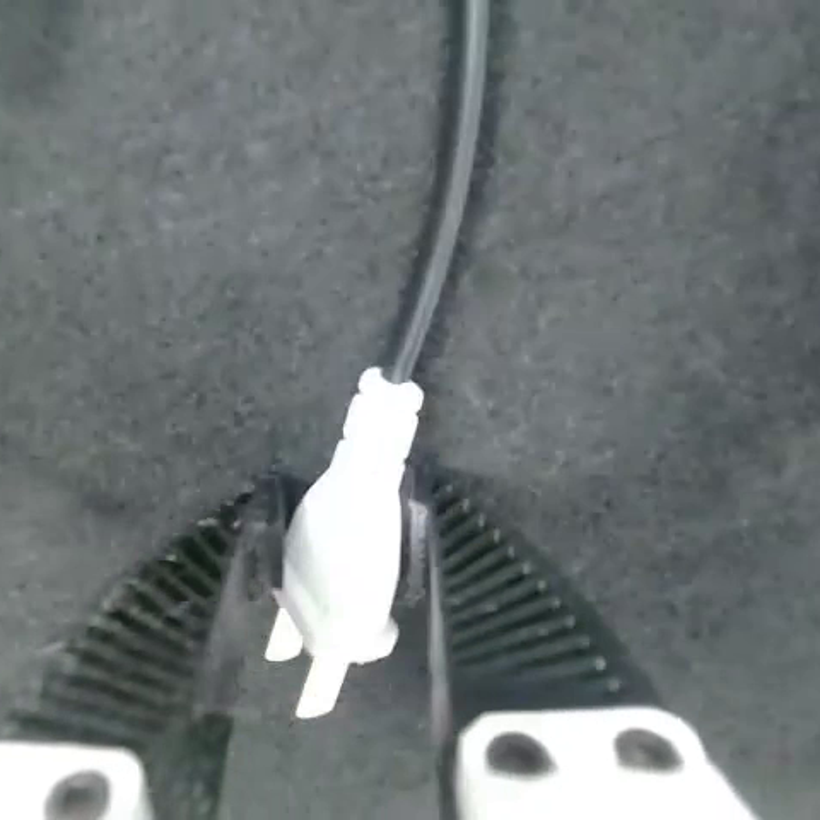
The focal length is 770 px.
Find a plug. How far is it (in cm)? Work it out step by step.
Position in the image: (349, 550)
Endpoints: (286, 536), (400, 551)
Apparent size = √((400 − 286)² + (551 − 536)²) = 115 px
True size ≈ 1.8 cm
Depth = focal length × true size / apparent size = 770 × 1.8 / 115 = 12.1 cm
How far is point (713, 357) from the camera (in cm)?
10.6
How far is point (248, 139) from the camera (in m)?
0.095
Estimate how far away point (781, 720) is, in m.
0.140
